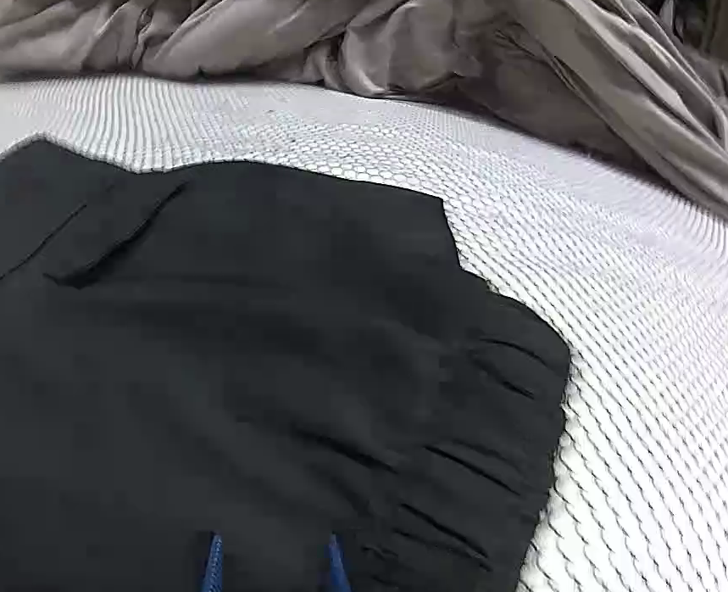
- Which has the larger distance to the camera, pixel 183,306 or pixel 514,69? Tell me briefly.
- Between pixel 183,306 and pixel 514,69, the one lying at greater depth is pixel 514,69.
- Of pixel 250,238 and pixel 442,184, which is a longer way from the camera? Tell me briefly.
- Comparing pixel 442,184 and pixel 250,238, the more distant object is pixel 442,184.
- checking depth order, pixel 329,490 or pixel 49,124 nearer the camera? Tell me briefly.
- Between pixel 329,490 and pixel 49,124, the lens is nearest to pixel 329,490.
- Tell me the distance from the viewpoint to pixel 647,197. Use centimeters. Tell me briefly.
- Pixel 647,197 is at a depth of 59.0 cm.
